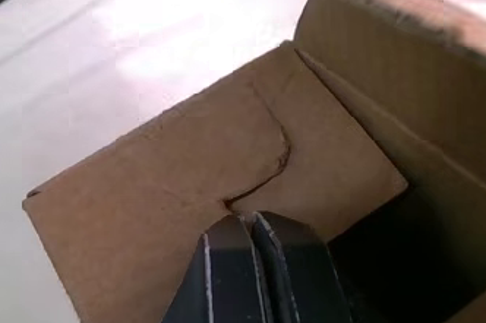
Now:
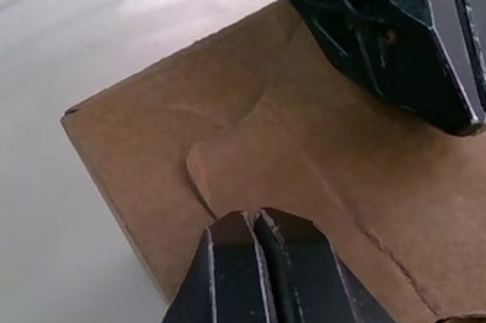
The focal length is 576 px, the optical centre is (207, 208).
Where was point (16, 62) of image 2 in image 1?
[6, 116]
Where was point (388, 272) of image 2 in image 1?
out of view
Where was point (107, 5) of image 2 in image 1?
[97, 60]
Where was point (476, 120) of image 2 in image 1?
moved
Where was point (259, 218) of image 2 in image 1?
on the gripper
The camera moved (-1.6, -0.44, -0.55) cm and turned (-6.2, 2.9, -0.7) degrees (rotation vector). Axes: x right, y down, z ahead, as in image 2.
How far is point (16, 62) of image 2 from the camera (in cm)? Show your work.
Same point in image 1: (6, 116)
Lens distortion: small
Corrected for the turn = (6, 116) rotated by (6.2, -2.9, 0.7) degrees = (-31, 45)
Parallax in x = -31 - 16 = -47 px
Pixels from centre = -31 - 207 = -238 px
Depth = (focal length * move right - pixels from centre * move ahead) / parallax = (576 * (-1.6) - (-238) * (-0.55)) / (-47) = (-921.6 - 130.9) / (-47) = -1052.5 / (-47) = 22.4 cm
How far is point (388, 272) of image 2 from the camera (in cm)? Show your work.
Same point in image 1: out of view, so can't triangulate
Depth: about 9.8 cm
